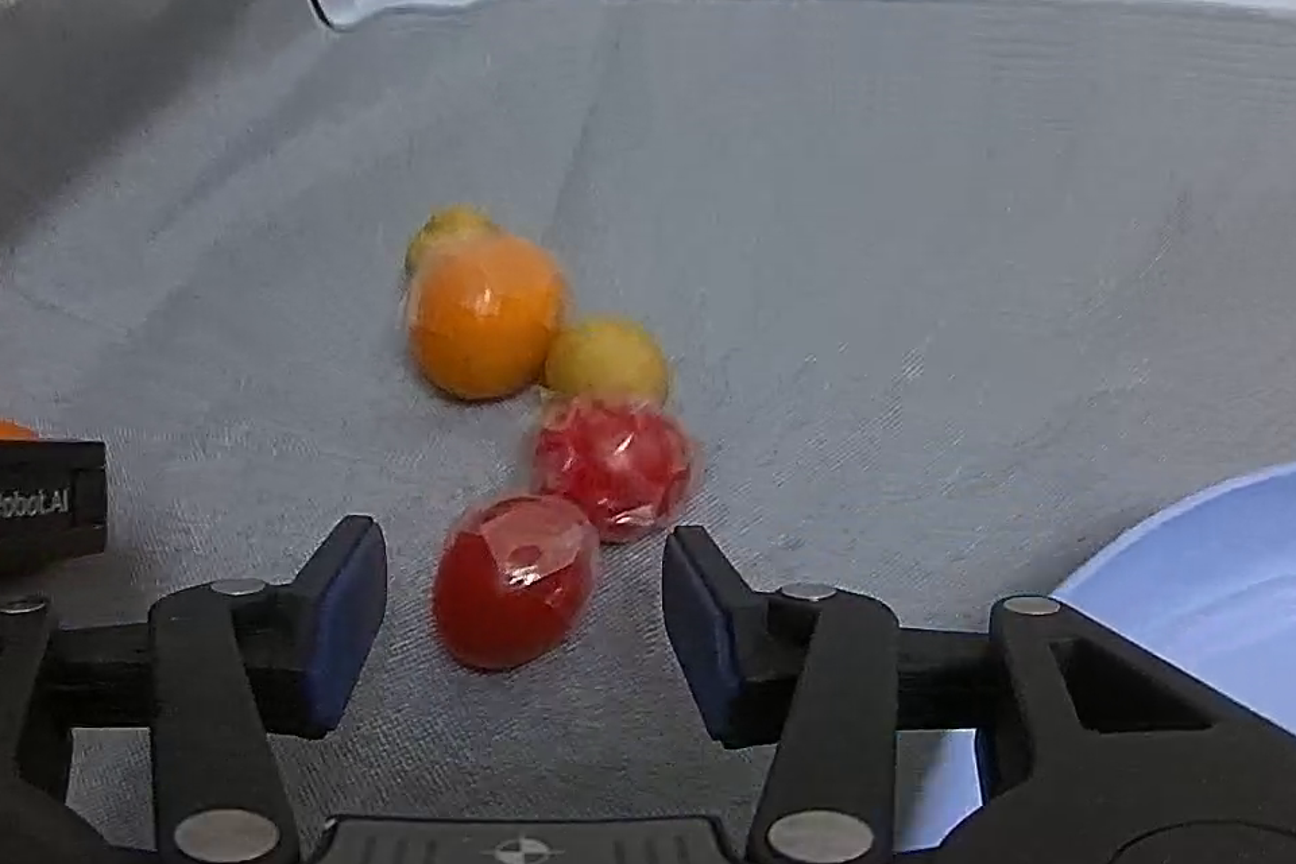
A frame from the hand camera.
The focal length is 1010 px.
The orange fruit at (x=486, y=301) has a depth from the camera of 23.6 centimetres.
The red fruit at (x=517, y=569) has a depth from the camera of 17.9 centimetres.
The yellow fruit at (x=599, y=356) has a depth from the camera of 22.5 centimetres.
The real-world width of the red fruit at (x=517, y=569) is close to 2.8 centimetres.
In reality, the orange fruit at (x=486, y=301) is 3.8 centimetres wide.
